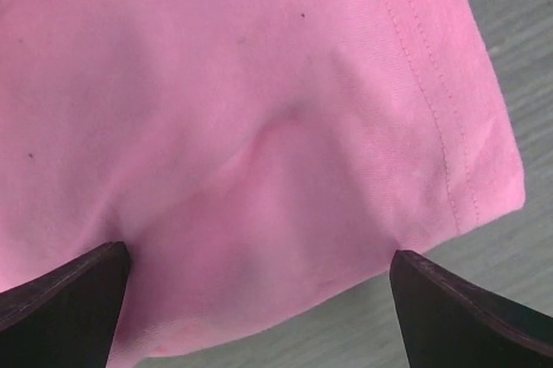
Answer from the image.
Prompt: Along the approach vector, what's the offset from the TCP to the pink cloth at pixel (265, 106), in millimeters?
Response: roughly 30 mm

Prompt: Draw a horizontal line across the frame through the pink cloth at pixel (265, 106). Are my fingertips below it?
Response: yes

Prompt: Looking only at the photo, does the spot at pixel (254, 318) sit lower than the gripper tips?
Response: yes

